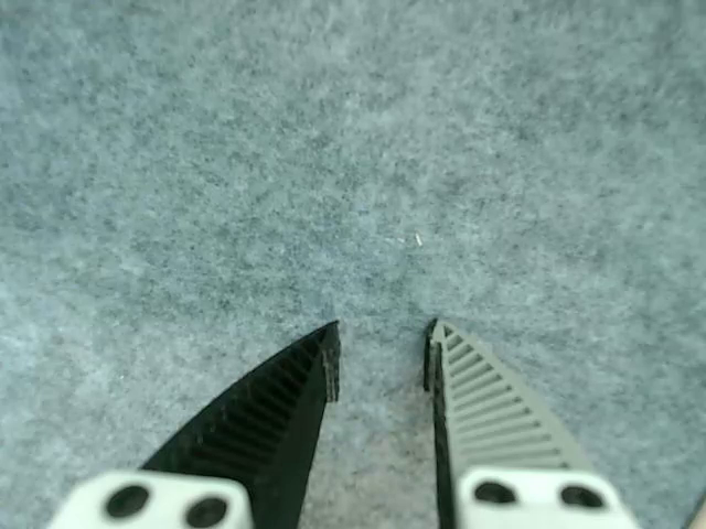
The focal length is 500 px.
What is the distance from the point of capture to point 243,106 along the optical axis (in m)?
0.105

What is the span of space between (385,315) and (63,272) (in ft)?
0.246

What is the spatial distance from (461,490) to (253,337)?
63mm

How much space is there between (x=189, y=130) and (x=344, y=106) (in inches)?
1.32

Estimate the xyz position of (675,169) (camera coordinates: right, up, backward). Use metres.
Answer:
(0.070, 0.020, -0.107)

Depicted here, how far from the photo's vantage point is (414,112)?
105 mm

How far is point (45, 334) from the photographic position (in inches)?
4.70

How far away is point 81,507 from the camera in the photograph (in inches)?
2.65

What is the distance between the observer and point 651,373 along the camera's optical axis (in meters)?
0.120

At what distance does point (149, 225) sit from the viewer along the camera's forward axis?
0.367 ft

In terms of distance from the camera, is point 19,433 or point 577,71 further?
point 19,433

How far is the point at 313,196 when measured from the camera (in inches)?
4.31

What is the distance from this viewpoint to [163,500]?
6.8 cm

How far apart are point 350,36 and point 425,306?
6.0 centimetres

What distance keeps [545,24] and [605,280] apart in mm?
57

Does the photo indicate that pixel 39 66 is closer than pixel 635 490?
Yes

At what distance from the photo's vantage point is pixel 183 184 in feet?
0.359

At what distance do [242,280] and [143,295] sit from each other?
0.023 m

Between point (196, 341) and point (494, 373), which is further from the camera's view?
point (196, 341)

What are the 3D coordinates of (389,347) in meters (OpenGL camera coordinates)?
(0.009, -0.020, -0.119)

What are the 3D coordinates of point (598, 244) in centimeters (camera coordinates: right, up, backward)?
(5.5, 0.4, -11.2)
